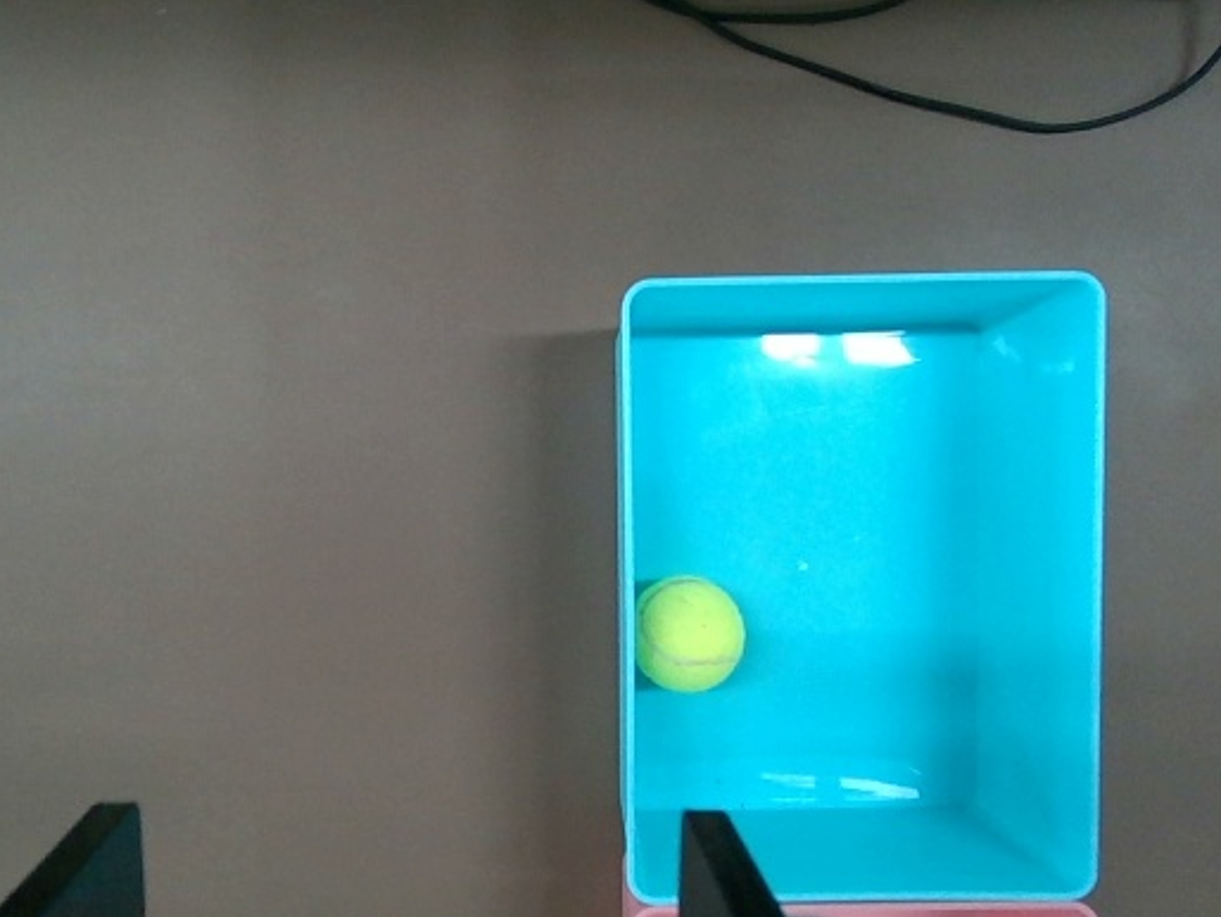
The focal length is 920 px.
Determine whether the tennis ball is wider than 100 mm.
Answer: No
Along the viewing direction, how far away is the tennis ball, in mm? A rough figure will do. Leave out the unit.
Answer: 499
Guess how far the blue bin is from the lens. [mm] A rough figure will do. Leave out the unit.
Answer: 453
